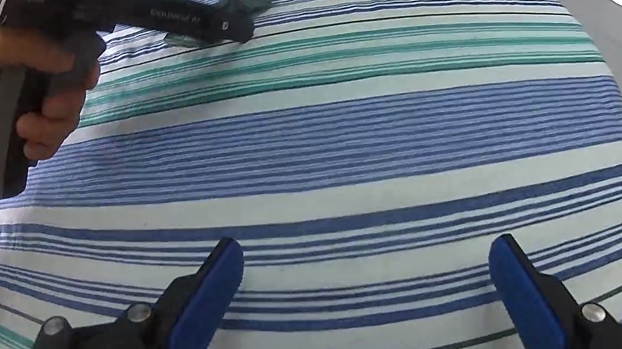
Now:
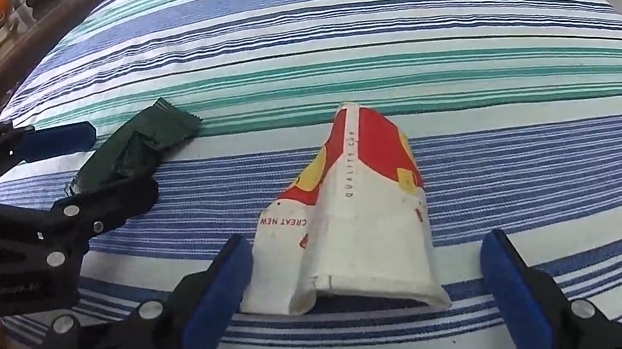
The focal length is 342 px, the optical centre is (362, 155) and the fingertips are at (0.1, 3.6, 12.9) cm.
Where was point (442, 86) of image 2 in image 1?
[339, 62]
